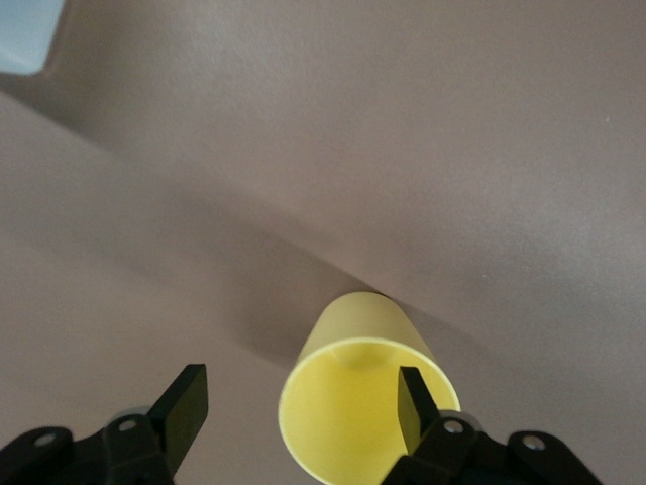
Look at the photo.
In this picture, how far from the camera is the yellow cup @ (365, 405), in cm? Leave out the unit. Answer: 22.1
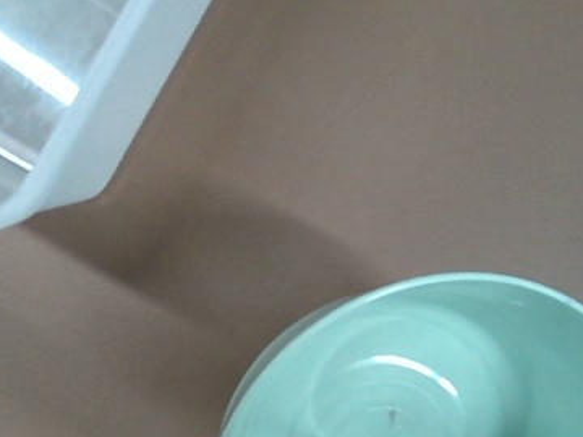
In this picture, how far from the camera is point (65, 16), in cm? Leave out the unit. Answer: 21.5
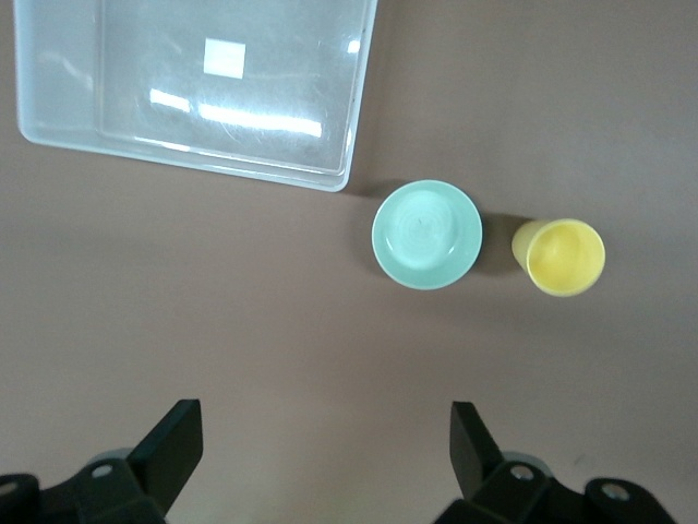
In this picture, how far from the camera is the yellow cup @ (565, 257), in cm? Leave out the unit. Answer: 46.6
